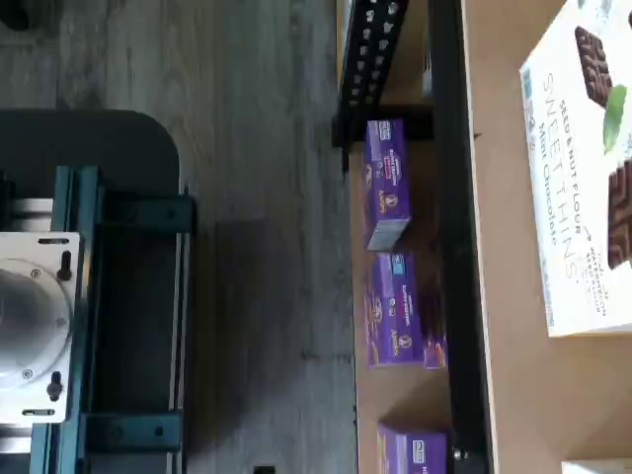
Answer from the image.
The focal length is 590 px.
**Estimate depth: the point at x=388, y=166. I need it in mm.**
~761 mm

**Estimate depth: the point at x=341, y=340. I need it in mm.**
~997 mm

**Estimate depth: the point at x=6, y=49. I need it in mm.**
~1089 mm

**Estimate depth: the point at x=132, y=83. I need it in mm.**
~1082 mm

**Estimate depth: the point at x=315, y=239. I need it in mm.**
~1031 mm

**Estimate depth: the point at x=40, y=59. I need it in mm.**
~1087 mm

